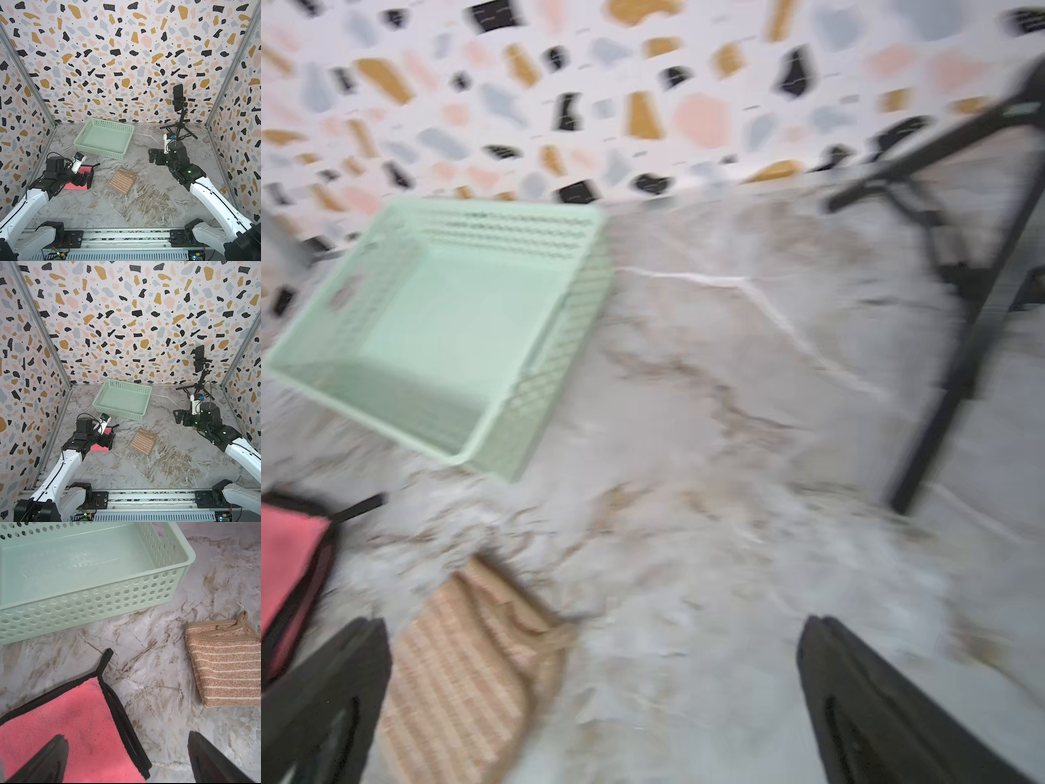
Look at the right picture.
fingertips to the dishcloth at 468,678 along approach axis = 5.5 inches
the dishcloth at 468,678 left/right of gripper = left
